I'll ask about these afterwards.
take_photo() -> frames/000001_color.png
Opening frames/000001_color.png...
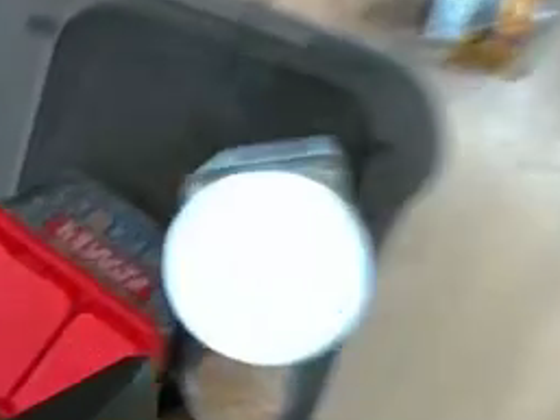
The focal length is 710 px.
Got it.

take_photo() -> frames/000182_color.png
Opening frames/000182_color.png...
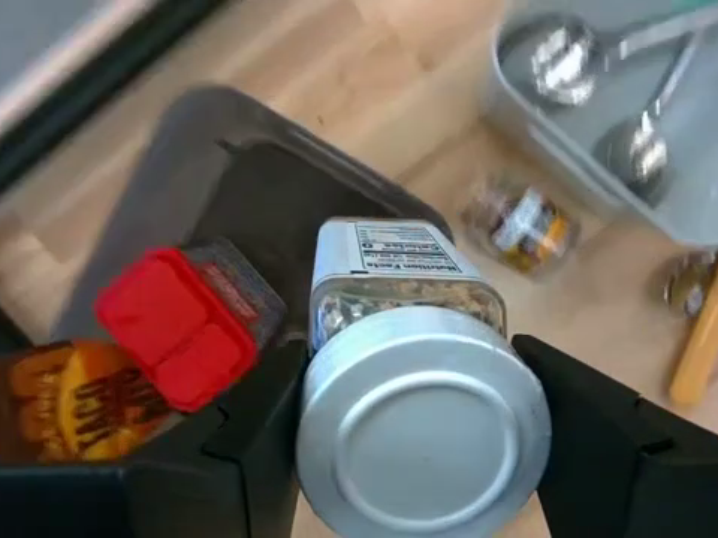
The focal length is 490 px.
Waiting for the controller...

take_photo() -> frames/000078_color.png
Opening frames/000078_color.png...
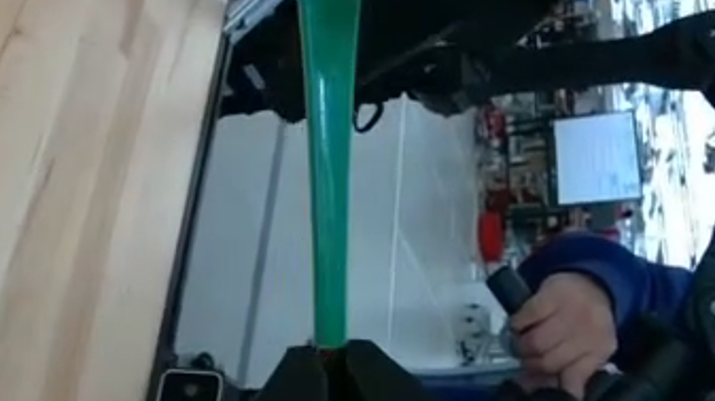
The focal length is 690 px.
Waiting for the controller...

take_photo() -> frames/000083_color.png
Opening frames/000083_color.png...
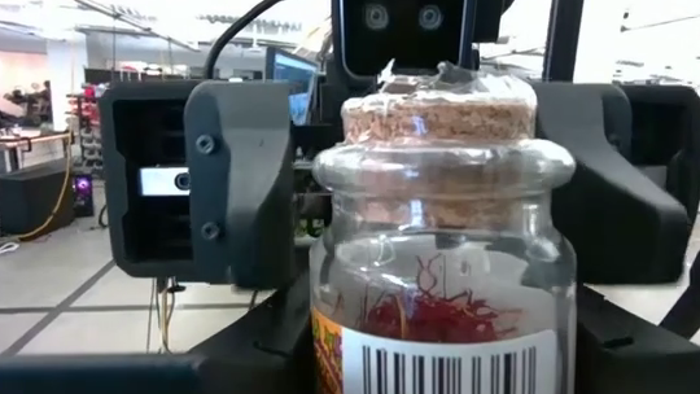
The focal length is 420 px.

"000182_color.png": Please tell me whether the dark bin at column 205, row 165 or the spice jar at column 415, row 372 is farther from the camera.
dark bin

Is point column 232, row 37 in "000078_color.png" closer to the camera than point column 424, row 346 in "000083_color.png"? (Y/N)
N

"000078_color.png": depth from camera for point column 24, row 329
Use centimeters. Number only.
32.8

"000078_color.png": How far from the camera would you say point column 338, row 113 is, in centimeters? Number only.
11.2

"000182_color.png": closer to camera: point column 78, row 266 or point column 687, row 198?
point column 687, row 198

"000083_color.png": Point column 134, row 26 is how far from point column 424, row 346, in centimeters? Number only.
547.1

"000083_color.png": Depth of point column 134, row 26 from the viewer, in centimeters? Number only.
464.4

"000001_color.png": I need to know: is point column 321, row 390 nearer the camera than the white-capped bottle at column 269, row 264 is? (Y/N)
N

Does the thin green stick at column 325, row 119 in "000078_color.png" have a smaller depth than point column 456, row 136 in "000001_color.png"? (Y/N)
Y

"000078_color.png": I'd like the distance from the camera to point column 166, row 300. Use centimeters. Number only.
45.7

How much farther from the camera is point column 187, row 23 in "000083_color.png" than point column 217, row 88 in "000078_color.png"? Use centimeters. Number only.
409.9

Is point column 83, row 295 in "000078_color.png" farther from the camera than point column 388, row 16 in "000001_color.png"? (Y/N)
Y

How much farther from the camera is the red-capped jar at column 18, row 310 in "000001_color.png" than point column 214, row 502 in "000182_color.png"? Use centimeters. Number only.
12.8

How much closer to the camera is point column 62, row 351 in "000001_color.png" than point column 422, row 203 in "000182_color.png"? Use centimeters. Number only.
9.4

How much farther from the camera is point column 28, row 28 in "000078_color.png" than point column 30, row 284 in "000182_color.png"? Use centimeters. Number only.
5.9

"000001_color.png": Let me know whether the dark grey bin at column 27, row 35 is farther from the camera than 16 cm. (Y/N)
Y

